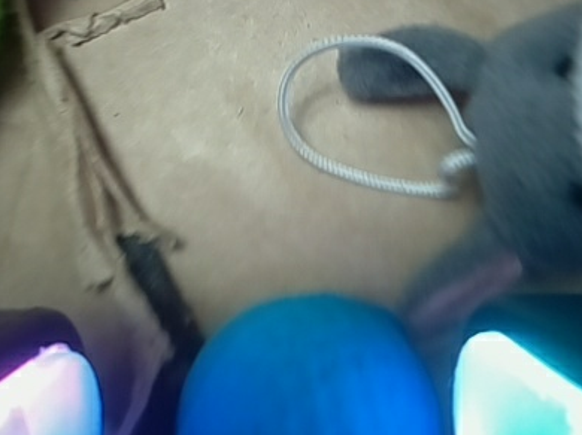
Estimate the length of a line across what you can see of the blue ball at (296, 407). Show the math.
Real size ~ 3.7 cm
Edges: (179, 407), (439, 407)
Apparent size = 439 - 179 = 260 px
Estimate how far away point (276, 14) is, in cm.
10.1
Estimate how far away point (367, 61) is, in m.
0.088
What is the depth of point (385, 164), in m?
0.095
